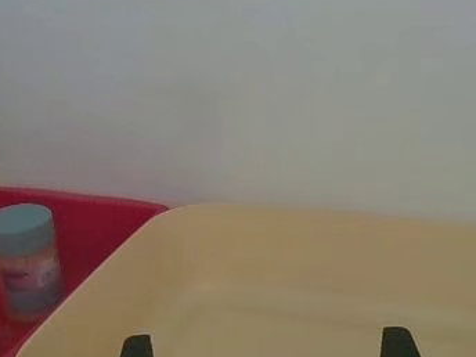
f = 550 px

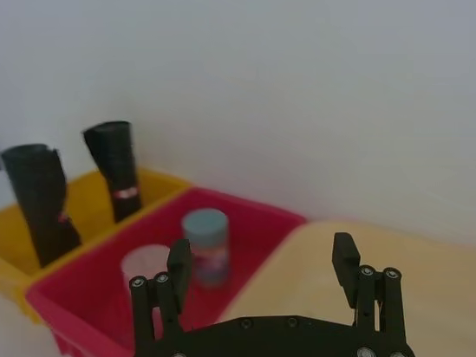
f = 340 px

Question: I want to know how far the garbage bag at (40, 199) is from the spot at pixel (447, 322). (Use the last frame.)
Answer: Approximately 440 millimetres.

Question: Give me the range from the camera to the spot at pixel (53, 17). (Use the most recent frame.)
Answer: 547 millimetres.

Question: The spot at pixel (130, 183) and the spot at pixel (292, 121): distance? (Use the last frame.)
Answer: approx 230 millimetres

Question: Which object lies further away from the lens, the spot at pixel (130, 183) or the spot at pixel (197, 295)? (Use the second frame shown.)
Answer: Looks like the spot at pixel (130, 183).

